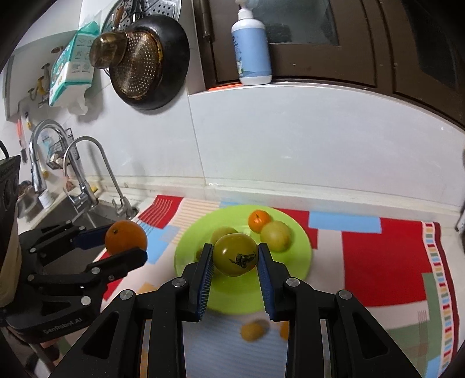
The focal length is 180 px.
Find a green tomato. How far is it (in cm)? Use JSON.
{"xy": [234, 251], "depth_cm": 10.3}
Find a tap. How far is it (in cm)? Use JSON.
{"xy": [125, 208], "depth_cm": 41.8}
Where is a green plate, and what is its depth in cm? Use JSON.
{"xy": [233, 295], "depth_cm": 21.7}
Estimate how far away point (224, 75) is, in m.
0.310
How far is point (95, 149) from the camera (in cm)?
49.2
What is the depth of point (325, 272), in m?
0.232
